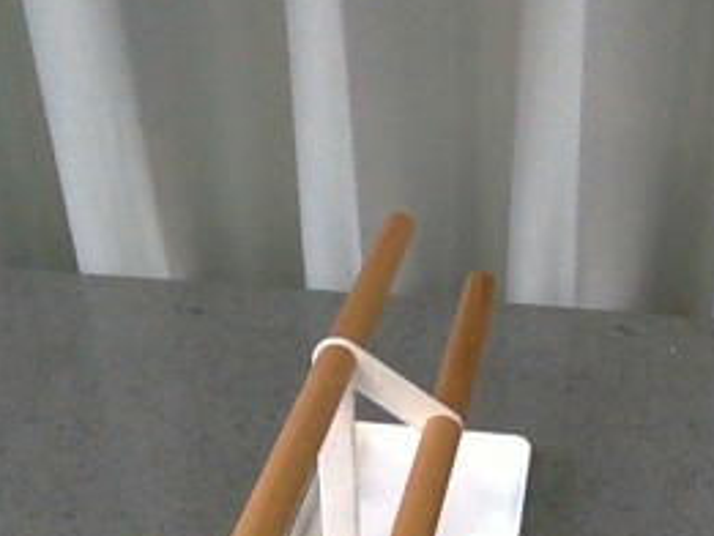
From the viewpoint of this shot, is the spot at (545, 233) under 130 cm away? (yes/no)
Yes.

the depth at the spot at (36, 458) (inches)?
About 23.3 in.

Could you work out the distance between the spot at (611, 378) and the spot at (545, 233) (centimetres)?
About 11.0 cm.

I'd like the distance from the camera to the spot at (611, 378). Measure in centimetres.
About 64.4 cm.

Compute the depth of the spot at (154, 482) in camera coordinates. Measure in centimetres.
About 56.7 cm.

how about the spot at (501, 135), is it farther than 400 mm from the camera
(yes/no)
Yes.

